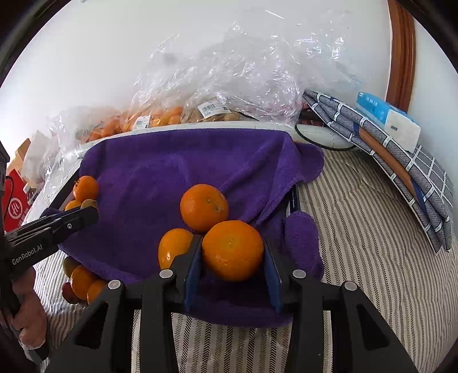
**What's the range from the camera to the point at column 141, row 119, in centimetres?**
32.3

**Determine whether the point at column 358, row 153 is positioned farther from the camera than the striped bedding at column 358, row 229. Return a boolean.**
True

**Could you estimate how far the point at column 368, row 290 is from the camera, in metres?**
0.101

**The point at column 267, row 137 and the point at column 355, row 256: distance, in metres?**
0.169

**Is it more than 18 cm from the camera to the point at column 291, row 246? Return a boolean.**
False

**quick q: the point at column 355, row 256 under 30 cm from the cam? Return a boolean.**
True

